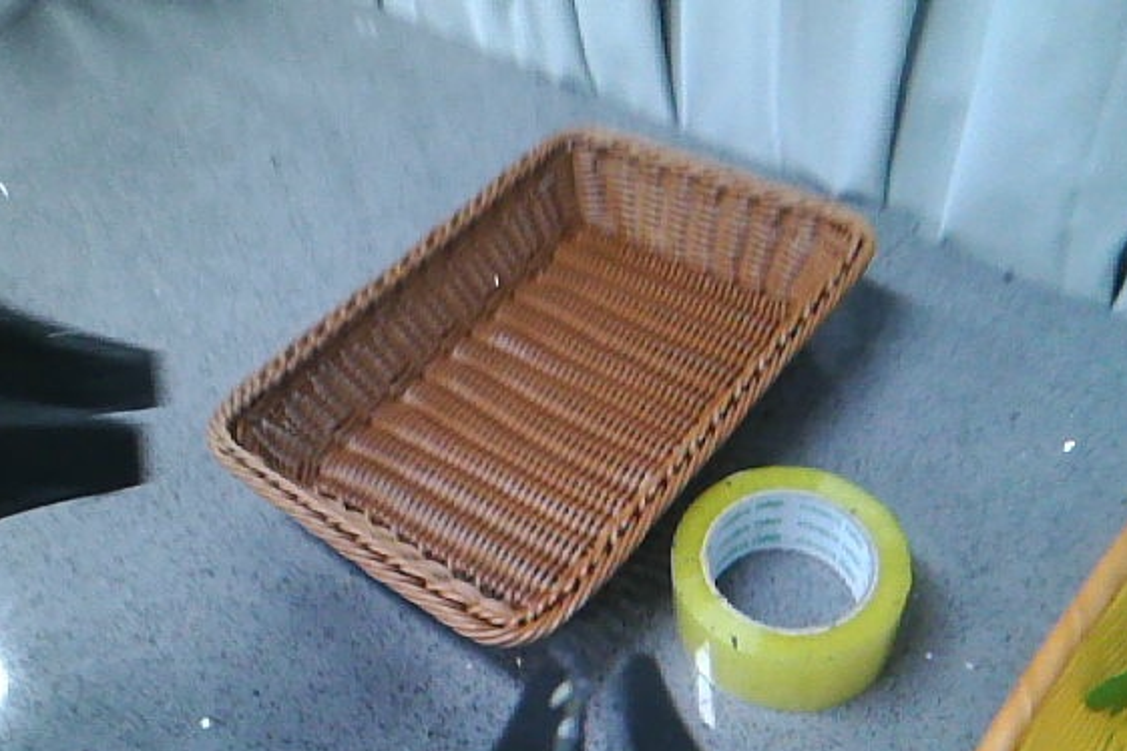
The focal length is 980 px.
> Claim one: the brown basket at 483,430 is bigger than the tape. Claim two: the tape is bigger than the brown basket at 483,430. Which claim is true, claim two or claim one?
claim one
> At the same range, which of the brown basket at 483,430 or the tape would return fewer points to a depth camera?
the tape
